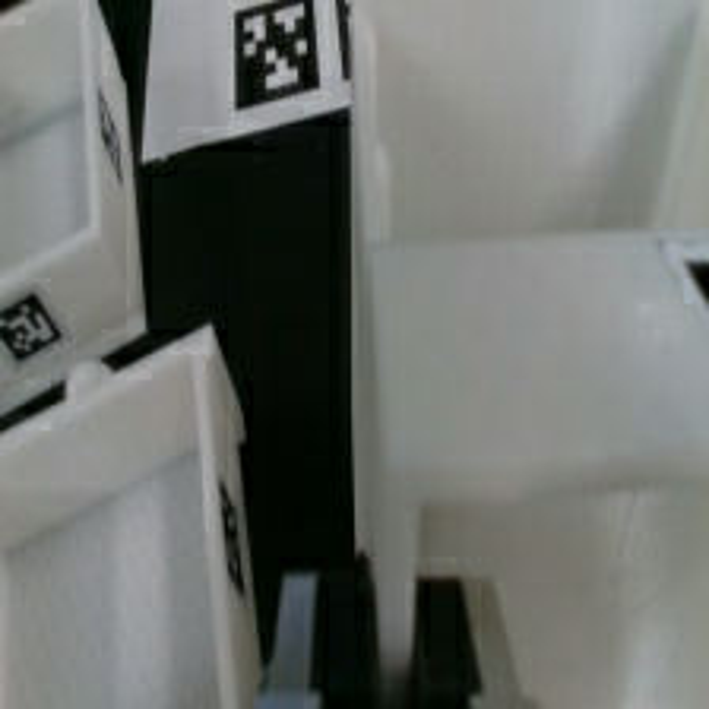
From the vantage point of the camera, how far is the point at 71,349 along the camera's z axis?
23.0 cm

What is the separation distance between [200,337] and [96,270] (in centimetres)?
6.4

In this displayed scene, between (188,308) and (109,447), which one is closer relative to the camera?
(109,447)

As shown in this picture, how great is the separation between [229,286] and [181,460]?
0.182 feet

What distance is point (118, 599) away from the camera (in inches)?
7.87

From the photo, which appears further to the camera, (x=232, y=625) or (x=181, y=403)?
(x=181, y=403)

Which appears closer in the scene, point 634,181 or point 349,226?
point 634,181

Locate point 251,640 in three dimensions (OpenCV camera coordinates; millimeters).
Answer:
(-39, 60, 182)

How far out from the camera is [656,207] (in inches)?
6.69

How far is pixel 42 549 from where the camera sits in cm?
20.8

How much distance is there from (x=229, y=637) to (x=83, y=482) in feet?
0.28

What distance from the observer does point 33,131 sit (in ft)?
0.93

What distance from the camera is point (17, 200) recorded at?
269mm

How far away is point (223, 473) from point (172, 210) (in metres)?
0.11

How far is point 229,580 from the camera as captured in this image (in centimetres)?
16.7

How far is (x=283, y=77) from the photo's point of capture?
0.939 feet

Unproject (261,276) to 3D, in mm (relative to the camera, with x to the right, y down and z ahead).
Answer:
(-49, -20, 246)

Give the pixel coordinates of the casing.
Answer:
(539, 349)
